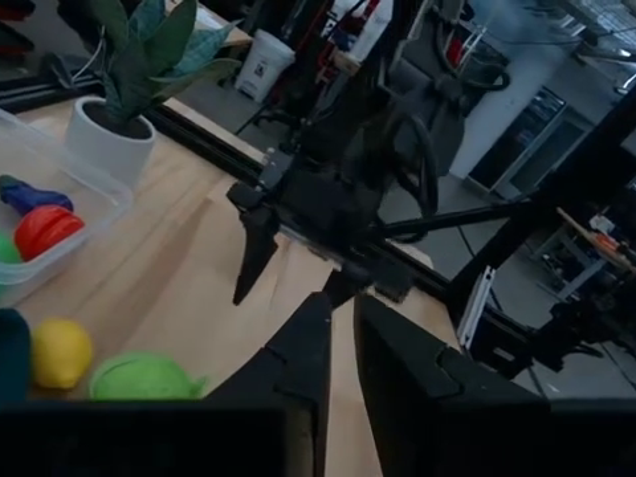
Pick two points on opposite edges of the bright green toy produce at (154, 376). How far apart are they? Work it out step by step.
Actual span ~ 6.5 cm
Opposite edges: (93, 376), (188, 376)
Span in the image = 188 - 93 = 95 px
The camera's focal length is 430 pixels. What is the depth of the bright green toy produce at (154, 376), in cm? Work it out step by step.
Depth = focal length * actual span / span in the image = 430 * 6.5 / 95 = 29.4 cm
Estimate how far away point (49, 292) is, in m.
0.363
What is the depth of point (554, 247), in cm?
457.4
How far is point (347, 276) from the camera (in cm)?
35.1
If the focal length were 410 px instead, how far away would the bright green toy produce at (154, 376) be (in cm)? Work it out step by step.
Depth = focal length * actual span / span in the image = 410 * 6.5 / 95 = 28.1 cm
